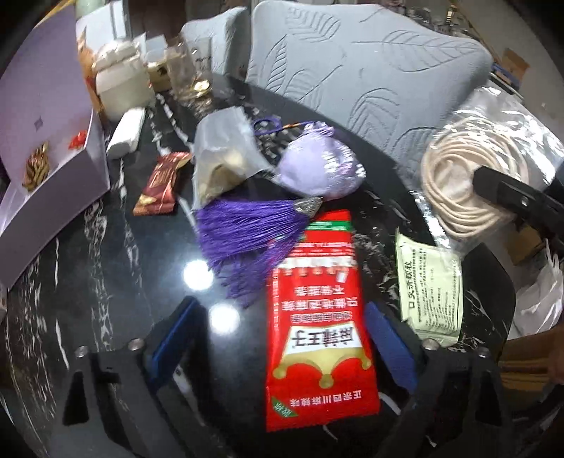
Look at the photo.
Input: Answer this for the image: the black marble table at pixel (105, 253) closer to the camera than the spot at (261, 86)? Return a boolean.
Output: True
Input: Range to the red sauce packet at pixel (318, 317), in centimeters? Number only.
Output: 10.5
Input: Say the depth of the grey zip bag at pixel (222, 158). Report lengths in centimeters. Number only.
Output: 13.7
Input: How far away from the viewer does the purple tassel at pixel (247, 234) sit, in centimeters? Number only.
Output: 13.6
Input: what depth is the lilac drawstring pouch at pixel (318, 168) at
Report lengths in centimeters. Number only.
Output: 13.7
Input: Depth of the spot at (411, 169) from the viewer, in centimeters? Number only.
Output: 23.4
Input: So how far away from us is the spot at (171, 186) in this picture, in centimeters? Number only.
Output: 15.6
